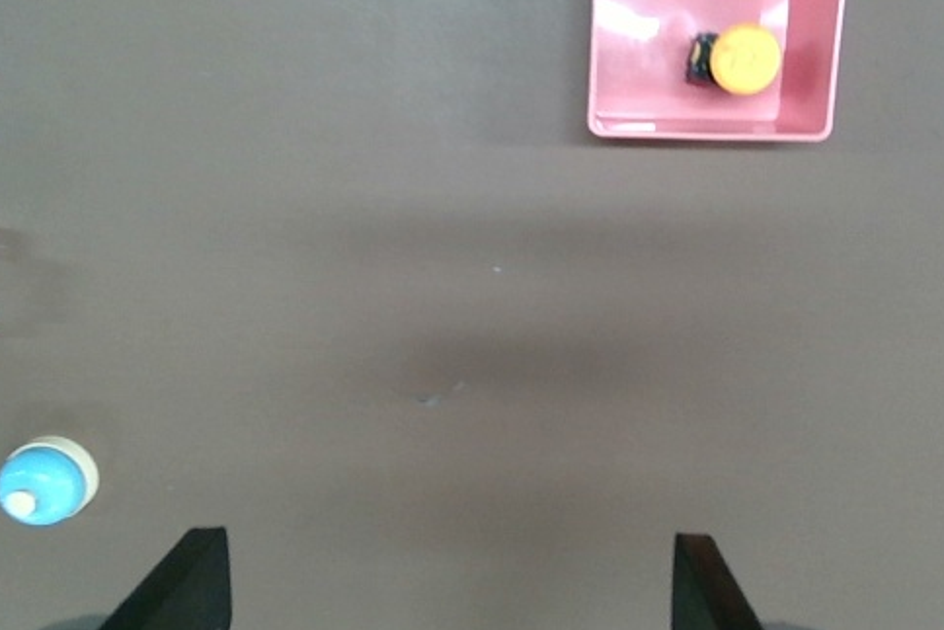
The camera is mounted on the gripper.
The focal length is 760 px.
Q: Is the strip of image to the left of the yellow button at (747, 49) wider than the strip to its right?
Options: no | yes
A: yes
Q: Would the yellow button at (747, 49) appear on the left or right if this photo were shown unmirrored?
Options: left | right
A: right
